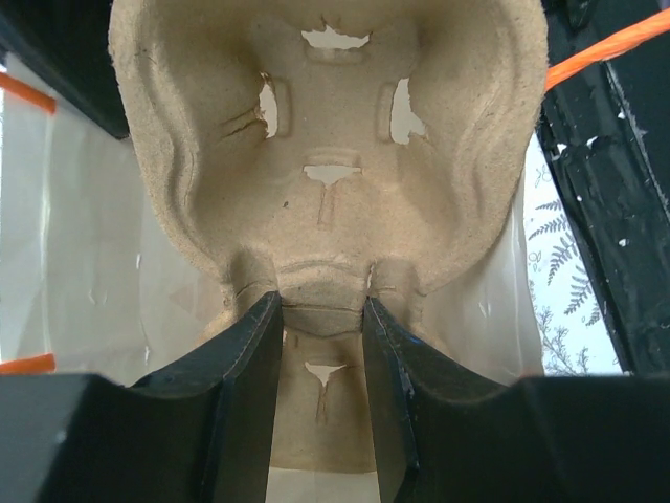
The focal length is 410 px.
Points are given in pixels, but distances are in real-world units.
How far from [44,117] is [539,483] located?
0.480ft

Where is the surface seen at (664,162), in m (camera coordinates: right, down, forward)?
(0.292, -0.080, 0.351)

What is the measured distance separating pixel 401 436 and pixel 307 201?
0.298 ft

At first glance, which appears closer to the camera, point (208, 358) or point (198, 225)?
point (208, 358)

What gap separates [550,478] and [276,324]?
0.334ft

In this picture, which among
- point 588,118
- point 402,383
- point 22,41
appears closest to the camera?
point 402,383

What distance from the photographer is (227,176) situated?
13.4 cm

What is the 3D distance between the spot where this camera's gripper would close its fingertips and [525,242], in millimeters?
285

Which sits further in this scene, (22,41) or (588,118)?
(588,118)

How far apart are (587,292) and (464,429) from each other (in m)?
0.375

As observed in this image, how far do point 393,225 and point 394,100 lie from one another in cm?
4.2

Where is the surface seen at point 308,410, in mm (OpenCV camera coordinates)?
(-7, 60, 158)

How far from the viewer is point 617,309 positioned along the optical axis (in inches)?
13.85

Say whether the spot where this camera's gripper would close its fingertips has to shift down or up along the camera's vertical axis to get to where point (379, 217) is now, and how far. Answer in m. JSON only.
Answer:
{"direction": "up", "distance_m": 0.031}

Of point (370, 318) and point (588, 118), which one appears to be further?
point (588, 118)

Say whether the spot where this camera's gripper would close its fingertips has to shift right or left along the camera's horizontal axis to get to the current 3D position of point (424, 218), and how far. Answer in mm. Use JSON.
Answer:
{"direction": "right", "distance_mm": 34}

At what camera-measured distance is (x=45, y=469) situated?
0.099 feet

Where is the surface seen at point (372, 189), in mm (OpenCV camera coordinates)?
(16, -24, 148)

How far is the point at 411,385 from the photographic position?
0.237ft

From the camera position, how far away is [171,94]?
10.6 cm

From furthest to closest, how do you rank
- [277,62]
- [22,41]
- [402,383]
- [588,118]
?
[588,118] → [277,62] → [22,41] → [402,383]

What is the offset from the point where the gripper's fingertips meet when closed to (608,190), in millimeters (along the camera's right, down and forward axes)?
(251, -76, 210)

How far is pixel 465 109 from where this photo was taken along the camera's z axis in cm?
10.8

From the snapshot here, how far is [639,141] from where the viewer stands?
354 millimetres

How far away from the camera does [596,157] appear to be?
36.4 centimetres

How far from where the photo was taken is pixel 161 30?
9.8 cm

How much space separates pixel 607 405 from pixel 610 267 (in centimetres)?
39.4
